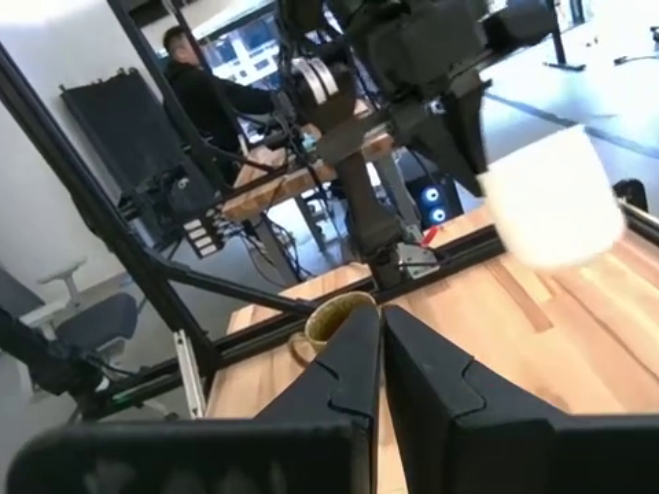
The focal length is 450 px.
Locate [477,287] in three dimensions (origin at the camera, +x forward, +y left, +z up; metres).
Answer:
(0.704, -0.234, -0.064)

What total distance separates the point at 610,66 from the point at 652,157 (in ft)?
6.241

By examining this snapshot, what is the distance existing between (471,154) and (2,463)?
3301mm

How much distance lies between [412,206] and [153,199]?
3.715 ft

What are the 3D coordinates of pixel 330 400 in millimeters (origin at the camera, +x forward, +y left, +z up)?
(62, 0, -21)

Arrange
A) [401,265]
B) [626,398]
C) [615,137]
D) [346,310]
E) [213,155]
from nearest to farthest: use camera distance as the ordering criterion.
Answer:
1. [626,398]
2. [346,310]
3. [401,265]
4. [213,155]
5. [615,137]

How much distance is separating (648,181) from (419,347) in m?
2.685

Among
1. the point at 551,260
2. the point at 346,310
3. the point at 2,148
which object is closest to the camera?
the point at 551,260

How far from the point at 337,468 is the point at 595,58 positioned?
503.9 cm

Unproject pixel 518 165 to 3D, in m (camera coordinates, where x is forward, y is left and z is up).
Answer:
(0.307, -0.131, 0.057)

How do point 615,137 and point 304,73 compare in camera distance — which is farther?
point 615,137

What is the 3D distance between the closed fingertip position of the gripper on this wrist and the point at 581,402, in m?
0.461

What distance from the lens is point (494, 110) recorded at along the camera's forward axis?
409.6 centimetres

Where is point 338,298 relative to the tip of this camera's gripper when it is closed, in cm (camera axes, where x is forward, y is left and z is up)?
(51.6, 0.2, -5.3)

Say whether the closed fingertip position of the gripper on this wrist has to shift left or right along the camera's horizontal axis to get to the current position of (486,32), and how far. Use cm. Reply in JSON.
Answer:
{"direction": "right", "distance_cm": 9.4}

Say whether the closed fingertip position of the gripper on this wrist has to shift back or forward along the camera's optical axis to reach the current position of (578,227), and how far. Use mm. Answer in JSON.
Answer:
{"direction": "forward", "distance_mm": 196}

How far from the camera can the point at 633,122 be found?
9.184 ft

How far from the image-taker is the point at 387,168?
187.3 centimetres

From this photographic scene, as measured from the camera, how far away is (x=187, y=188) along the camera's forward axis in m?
2.055

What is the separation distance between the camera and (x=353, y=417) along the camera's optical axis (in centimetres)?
5.8

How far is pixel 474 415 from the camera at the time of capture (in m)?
0.059

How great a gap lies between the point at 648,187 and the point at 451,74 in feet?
7.929

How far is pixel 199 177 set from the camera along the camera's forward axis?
2.060 m

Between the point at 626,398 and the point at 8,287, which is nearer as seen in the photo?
the point at 626,398

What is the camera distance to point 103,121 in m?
3.550

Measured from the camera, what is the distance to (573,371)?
50.1cm
